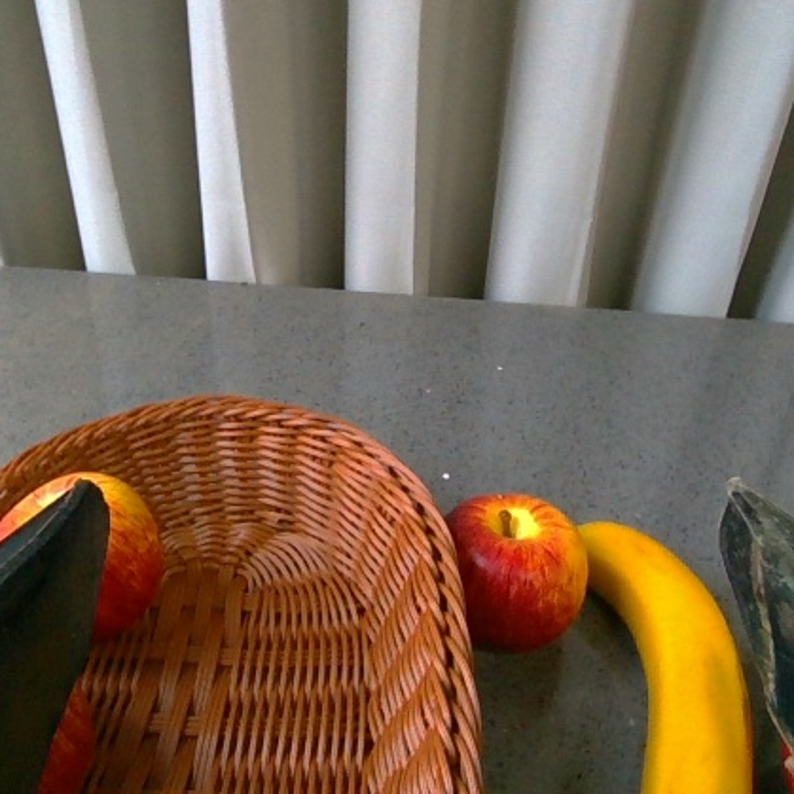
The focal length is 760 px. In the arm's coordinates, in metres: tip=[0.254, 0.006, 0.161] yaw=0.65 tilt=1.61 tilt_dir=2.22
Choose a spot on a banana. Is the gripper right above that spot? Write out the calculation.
Banana: pixel (681, 662)
Going straight down, the gripper lands: below the image
Gap right in the image ≈ 0.146 m
Gap up in the image ≈ 0.143 m
Image right, in the arm's axes = (cos(yaw), sin(yaw)) = (cos(0.65), sin(0.65)) = (0.796, 0.605)
Image up, in the arm's axes = (-sin(yaw), cos(yaw)) = (-0.605, 0.796)
Move = gap right × image right + gap up × image up = 0.146 × (0.796, 0.605) + 0.143 × (-0.605, 0.796) = (0.030, 0.202) m
Target = tip + move = (0.254, 0.006) + (0.030, 0.202) = (0.284, 0.208) m
Distance to move = √(0.030² + 0.202²) = 0.204 m
Lined up (within 0.02 m)? 0.204 ≥ 0.02, so no
